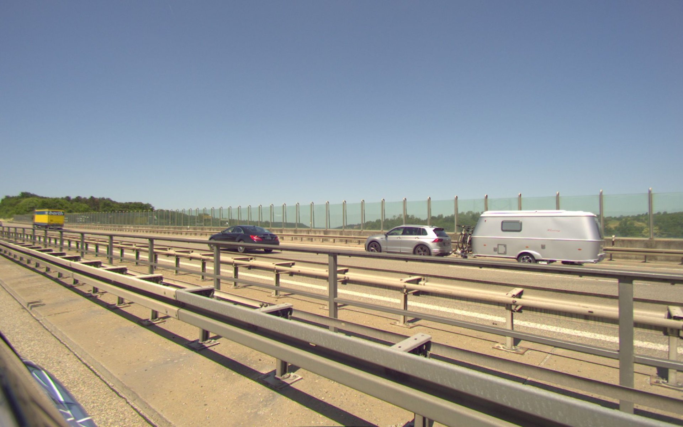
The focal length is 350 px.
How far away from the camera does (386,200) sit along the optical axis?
27831mm

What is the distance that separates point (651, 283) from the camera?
10.2m

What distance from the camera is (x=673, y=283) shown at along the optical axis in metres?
10.4

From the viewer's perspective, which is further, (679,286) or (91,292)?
(679,286)

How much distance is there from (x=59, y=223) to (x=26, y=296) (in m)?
76.5

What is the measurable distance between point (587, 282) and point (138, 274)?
12369 millimetres

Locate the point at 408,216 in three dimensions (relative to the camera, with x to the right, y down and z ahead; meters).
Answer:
(5.35, 0.33, 26.42)

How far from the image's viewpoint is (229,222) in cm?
4212

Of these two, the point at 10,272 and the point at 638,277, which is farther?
the point at 638,277

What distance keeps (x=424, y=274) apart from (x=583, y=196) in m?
13.8

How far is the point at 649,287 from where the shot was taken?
957cm

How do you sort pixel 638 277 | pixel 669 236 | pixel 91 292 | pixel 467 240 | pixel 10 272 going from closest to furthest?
pixel 91 292 < pixel 10 272 < pixel 669 236 < pixel 638 277 < pixel 467 240

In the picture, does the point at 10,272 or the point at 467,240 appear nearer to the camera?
the point at 10,272

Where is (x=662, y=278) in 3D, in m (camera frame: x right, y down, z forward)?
(10.66, 2.10, 11.59)

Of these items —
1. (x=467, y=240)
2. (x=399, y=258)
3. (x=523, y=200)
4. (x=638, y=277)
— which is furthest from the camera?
(x=523, y=200)

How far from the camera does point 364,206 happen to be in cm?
2921

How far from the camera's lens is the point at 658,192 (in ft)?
57.2

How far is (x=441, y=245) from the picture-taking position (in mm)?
15707

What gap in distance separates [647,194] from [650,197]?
0.19 m

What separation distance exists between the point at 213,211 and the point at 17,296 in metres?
39.7

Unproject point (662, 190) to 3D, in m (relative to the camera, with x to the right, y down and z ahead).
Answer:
(16.01, -1.02, 17.42)

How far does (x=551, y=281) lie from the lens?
1006cm

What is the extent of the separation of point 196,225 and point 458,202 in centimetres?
3576
